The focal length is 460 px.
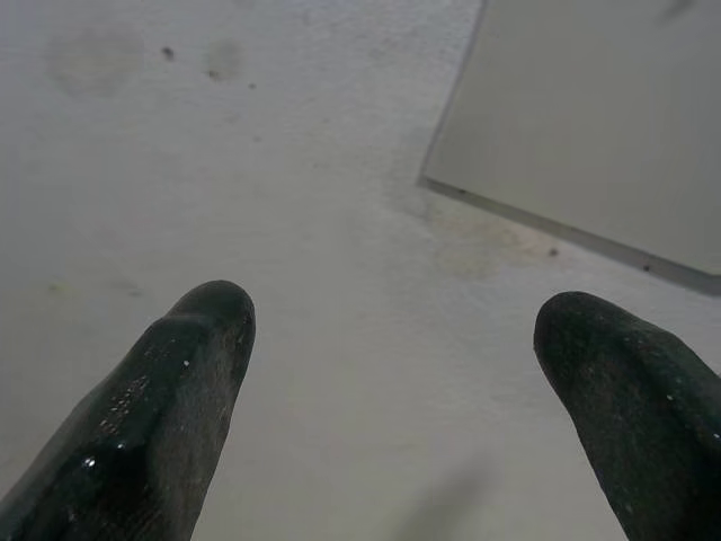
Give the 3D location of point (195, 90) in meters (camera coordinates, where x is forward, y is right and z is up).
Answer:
(0.298, -0.113, 0.117)

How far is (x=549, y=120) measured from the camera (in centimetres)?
25.2

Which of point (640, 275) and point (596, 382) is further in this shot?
point (640, 275)

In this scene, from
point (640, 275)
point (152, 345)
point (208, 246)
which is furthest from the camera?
point (208, 246)

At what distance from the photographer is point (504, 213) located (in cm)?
27.6

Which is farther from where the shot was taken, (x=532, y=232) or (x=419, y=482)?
(x=419, y=482)

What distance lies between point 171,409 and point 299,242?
0.843ft

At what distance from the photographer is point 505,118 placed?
0.258 meters

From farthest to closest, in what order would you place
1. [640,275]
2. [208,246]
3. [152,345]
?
[208,246] > [640,275] > [152,345]

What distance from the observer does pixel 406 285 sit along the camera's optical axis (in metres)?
0.307

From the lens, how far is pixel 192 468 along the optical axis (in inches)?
2.76

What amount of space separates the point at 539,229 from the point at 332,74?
155mm

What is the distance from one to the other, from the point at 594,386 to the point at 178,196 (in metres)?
0.311

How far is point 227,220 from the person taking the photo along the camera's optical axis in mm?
324

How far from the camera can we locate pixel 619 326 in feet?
0.258

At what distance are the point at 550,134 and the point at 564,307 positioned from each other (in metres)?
0.193

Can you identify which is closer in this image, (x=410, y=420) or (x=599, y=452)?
(x=599, y=452)

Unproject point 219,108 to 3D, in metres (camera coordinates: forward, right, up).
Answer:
(0.298, -0.097, 0.105)

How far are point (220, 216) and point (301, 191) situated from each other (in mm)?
66

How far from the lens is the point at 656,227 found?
10.12 inches

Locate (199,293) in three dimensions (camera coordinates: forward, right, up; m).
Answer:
(0.092, -0.034, -0.005)

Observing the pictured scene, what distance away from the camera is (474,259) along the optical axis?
290 mm

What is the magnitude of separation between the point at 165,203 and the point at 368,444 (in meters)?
0.239
